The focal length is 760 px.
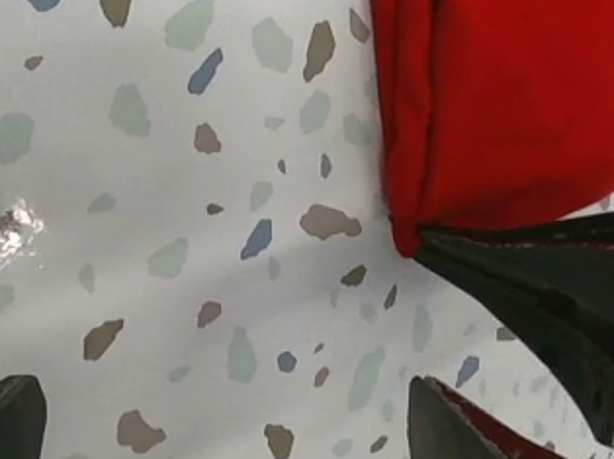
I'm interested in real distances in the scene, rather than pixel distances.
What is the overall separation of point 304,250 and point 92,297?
81 mm

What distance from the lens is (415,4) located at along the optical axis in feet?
0.86

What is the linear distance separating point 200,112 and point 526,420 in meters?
0.27

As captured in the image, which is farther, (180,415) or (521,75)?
(521,75)

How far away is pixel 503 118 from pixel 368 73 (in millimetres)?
56

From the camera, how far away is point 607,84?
337mm

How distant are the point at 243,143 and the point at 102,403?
90 millimetres

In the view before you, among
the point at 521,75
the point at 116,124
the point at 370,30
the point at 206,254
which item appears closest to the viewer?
the point at 116,124

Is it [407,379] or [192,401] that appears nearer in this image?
[192,401]

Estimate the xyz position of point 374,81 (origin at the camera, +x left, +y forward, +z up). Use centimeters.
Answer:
(-2.4, 27.5, 5.2)

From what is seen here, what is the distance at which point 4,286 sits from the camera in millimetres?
195

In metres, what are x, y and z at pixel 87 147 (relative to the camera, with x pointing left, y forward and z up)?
(0.059, 0.204, 0.022)

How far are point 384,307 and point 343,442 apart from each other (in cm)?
5.6

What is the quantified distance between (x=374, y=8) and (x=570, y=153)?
0.369 feet

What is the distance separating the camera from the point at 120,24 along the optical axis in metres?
0.20

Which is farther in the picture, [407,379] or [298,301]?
[407,379]

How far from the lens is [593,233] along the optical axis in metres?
0.27

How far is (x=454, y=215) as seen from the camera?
29.7 cm

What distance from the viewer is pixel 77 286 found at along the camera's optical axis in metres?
0.21

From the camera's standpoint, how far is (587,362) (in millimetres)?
221

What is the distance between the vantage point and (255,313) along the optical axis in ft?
0.84

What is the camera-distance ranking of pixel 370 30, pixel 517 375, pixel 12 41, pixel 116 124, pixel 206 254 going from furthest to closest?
pixel 517 375, pixel 370 30, pixel 206 254, pixel 116 124, pixel 12 41

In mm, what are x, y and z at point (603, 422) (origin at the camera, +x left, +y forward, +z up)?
(-79, 206, -52)
